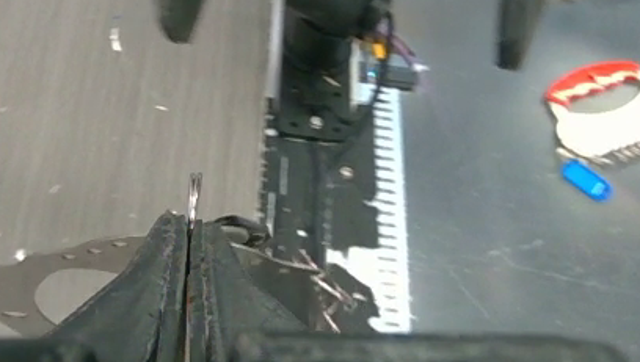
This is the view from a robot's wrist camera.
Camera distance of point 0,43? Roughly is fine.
60 cm.
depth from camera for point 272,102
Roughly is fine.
64 cm.
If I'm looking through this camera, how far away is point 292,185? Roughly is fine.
61 cm.
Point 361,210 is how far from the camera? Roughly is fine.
61 cm.
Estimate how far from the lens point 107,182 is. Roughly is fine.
57 cm.
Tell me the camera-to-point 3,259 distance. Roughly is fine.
52 cm.
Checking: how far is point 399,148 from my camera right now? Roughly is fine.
65 cm.
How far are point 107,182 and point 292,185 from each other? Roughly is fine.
16 cm.
